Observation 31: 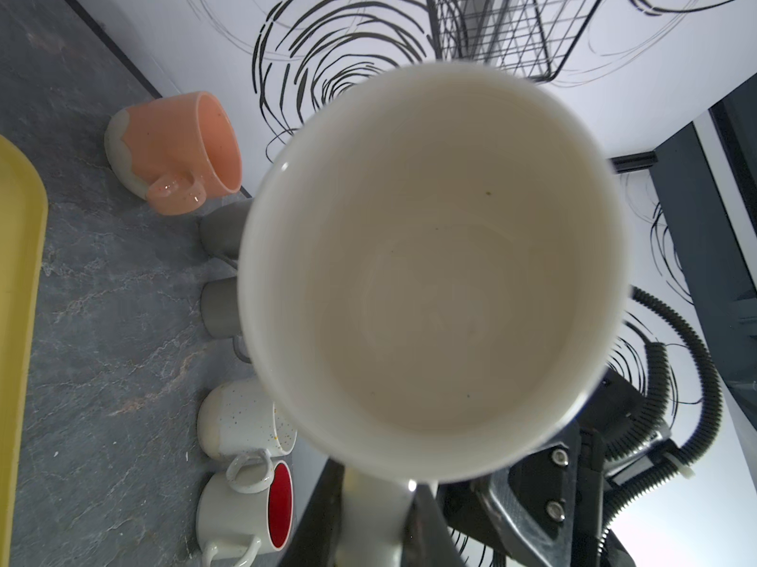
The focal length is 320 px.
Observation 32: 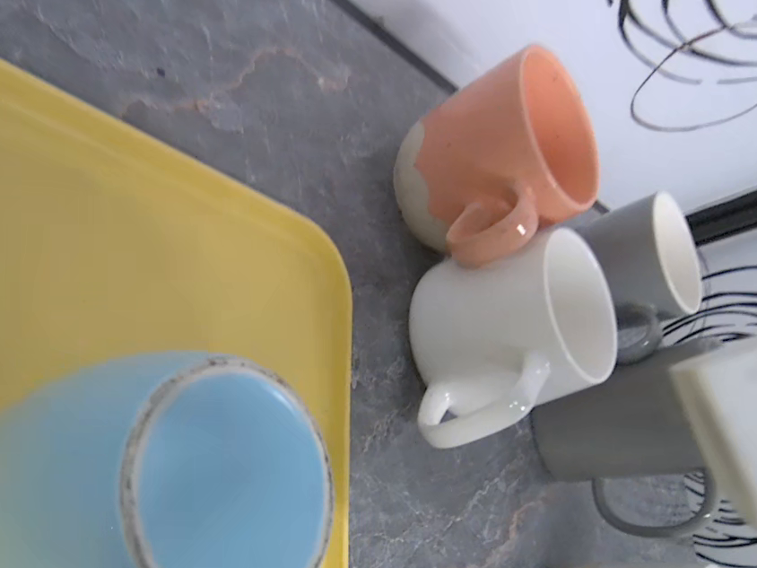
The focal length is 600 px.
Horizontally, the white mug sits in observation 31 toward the left.
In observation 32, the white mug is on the right.
